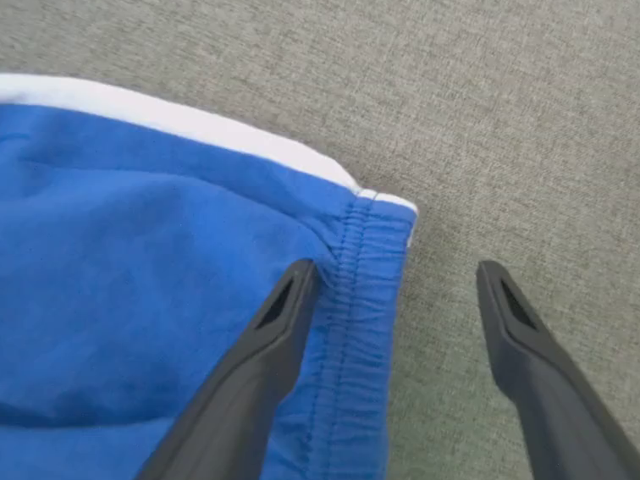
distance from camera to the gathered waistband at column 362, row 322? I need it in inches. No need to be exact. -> That's 5 in.
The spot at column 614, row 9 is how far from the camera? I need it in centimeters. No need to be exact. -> It's about 15 cm away.
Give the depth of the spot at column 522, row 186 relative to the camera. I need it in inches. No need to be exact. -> About 6 in from the camera.
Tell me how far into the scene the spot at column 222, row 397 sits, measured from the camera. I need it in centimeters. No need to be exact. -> Somewhere near 7 cm.
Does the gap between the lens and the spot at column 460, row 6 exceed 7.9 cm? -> Yes.
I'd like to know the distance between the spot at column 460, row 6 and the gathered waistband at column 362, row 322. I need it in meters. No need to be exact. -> My estimate is 0.13 m.
